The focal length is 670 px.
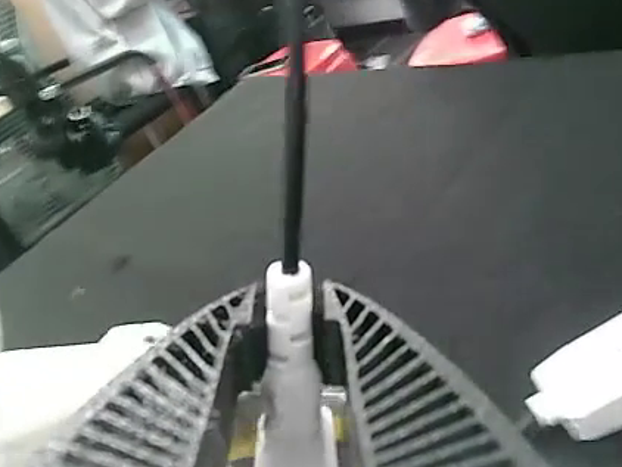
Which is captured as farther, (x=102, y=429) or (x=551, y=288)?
(x=551, y=288)

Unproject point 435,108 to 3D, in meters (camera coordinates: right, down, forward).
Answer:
(0.092, -0.093, 0.488)

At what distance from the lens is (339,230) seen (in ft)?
1.400

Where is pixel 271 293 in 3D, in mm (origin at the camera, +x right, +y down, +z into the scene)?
(-7, 11, 120)

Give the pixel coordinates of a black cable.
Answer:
(294, 106)

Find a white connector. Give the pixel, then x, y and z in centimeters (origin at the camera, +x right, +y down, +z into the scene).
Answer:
(298, 432), at (-0.2, 3.5, 12.2)

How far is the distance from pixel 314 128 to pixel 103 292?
0.690ft

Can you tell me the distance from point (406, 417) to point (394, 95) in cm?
46.8

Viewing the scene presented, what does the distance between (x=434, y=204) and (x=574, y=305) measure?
0.123 metres

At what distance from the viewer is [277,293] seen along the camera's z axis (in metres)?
0.119

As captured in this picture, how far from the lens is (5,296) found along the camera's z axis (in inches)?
22.78

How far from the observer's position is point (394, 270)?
1.224 ft

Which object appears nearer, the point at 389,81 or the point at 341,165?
the point at 341,165

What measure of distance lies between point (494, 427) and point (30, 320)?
0.500m

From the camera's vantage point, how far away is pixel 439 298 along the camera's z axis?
33.9 cm

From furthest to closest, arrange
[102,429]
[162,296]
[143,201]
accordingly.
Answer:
[143,201]
[162,296]
[102,429]

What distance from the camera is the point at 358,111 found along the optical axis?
0.544 meters

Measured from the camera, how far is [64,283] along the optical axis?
0.547 m

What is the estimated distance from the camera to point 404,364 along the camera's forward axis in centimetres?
10.3
